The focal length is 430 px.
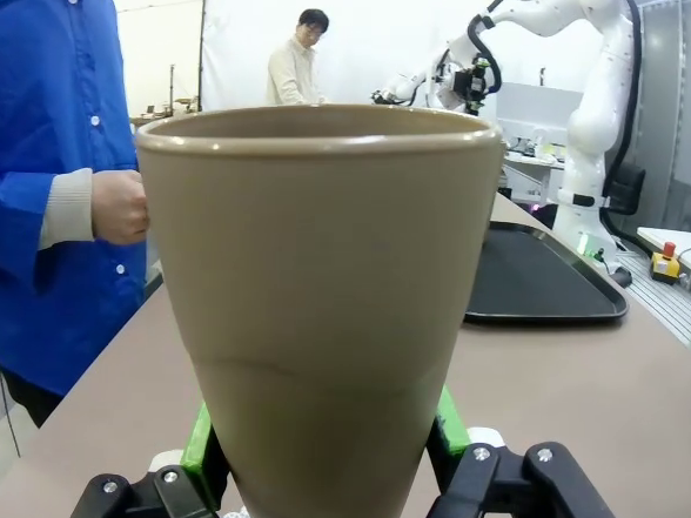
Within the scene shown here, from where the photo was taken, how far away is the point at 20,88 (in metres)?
0.362

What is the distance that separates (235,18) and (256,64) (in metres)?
0.385

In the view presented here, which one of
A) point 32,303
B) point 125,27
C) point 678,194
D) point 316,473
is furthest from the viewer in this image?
point 125,27

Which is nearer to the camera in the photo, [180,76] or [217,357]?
[217,357]

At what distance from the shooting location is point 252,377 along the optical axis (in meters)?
0.075

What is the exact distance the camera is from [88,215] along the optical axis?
0.409 metres

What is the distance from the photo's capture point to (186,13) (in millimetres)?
4145

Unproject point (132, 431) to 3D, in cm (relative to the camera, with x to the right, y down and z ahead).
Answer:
(-14.2, 11.6, 24.4)

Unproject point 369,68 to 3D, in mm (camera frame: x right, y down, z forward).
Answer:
(193, -1444, 3020)

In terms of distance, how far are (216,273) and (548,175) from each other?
9.245ft

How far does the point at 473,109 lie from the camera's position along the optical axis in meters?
0.909

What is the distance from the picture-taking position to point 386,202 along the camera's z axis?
0.190ft

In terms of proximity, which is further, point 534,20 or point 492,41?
point 492,41

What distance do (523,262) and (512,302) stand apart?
138mm

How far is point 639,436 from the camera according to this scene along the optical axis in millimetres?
252

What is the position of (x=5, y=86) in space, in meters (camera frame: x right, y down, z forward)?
(-0.386, -0.199, 0.346)

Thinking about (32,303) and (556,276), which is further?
(556,276)

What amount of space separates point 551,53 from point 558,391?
356.3 centimetres

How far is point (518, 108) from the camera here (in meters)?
2.296

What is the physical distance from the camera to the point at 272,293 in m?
0.064

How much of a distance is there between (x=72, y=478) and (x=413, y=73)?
2.478 m

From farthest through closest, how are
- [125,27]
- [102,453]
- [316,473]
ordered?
[125,27], [102,453], [316,473]

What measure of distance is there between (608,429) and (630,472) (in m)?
0.047
